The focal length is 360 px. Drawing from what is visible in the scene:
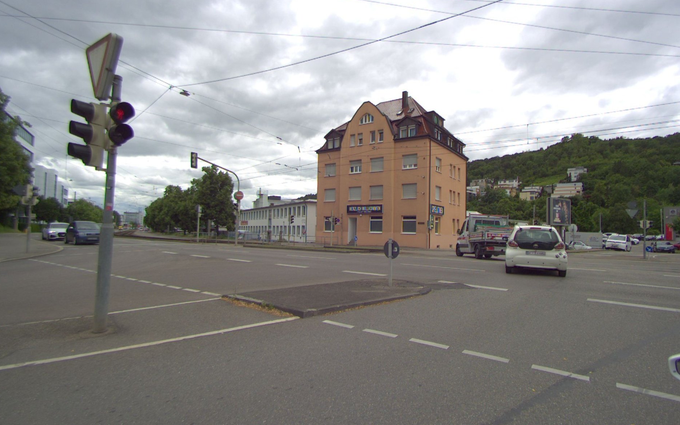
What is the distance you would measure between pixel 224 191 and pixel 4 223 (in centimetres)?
3411

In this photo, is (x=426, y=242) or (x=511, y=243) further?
(x=426, y=242)

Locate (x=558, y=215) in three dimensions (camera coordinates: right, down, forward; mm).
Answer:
(23781, 322, 38719)

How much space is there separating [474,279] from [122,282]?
8.58 meters

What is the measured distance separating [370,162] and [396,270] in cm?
3291

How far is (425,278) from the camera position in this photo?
29.4ft

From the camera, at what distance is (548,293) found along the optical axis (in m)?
7.37

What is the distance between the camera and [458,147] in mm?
48987

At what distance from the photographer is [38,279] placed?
29.7 ft

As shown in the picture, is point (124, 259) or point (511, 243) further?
point (124, 259)

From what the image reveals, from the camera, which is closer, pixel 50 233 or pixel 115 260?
pixel 115 260

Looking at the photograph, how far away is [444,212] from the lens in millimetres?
43447

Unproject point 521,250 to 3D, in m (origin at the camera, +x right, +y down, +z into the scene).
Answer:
(5.18, 1.04, 10.15)

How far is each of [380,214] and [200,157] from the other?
73.0 feet

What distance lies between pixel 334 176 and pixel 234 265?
3432 cm

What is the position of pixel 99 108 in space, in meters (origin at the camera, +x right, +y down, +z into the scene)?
(-3.17, -1.32, 4.73)

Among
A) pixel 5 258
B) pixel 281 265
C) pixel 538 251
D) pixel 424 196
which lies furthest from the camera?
pixel 424 196

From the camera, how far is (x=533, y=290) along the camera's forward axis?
7.61m

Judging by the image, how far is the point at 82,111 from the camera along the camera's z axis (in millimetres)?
4676

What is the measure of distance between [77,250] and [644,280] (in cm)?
2259

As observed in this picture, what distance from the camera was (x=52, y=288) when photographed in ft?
25.6

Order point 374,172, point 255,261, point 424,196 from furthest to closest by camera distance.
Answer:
point 374,172
point 424,196
point 255,261

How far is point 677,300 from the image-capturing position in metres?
6.84
